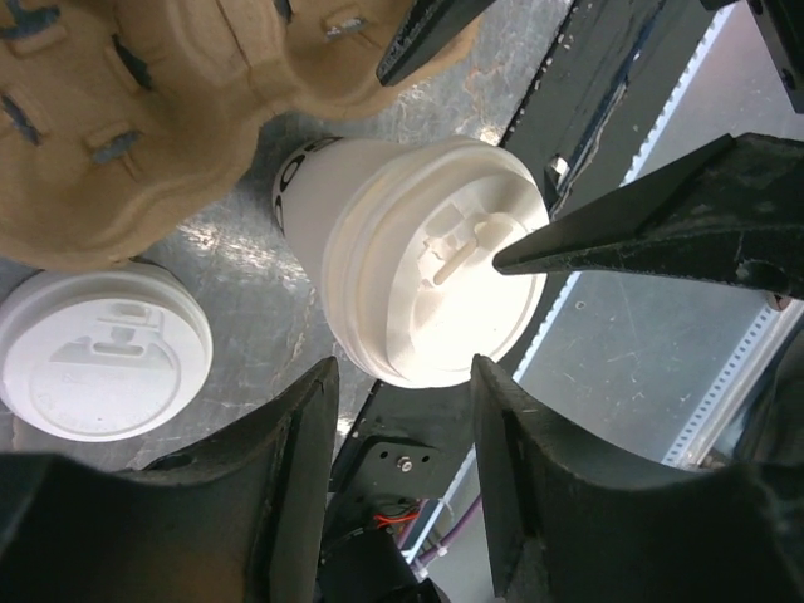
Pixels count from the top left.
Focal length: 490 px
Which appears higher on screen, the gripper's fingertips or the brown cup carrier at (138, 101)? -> The brown cup carrier at (138, 101).
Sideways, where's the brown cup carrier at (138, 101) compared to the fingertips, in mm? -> Left 108mm.
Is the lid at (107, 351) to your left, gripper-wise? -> Yep.
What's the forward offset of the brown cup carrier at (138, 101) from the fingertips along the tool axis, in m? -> 0.109m.
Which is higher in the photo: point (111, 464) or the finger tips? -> The finger tips.
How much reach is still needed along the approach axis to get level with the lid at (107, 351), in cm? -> 4.0cm.
